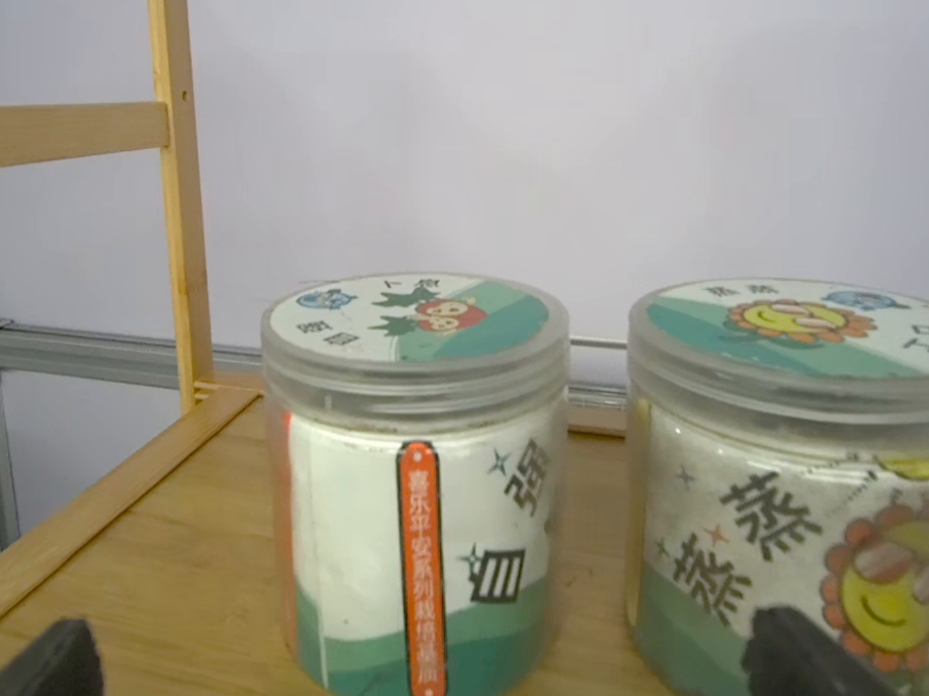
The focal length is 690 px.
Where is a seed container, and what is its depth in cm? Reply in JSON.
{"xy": [411, 507], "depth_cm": 15.8}
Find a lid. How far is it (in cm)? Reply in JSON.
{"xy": [411, 315], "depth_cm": 18.5}
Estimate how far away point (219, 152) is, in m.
0.55
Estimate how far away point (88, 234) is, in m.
0.61
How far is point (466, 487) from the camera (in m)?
0.16
